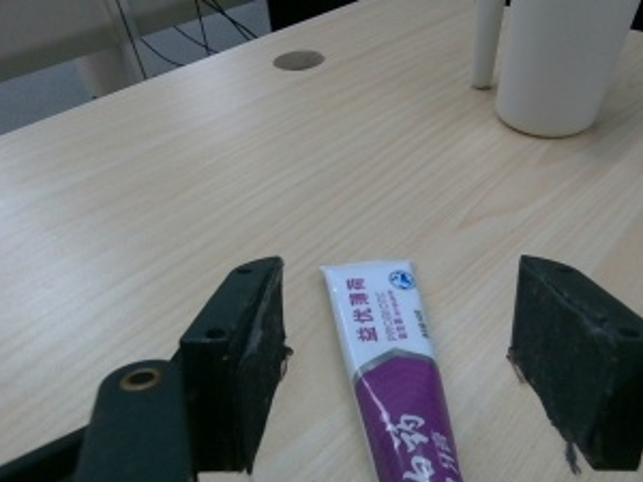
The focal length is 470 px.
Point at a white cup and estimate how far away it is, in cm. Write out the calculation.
Location: (564, 35)
Opposite edges: (503, 58), (612, 71)
Apparent size = √((612 - 503)² + (71 - 58)²) = 110 px
True size ≈ 6.7 cm
Depth = focal length × true size / apparent size = 470 × 6.7 / 110 = 28.6 cm
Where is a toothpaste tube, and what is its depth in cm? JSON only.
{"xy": [376, 303], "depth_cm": 19.9}
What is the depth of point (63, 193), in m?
0.298
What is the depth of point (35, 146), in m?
0.345
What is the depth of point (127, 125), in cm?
36.2
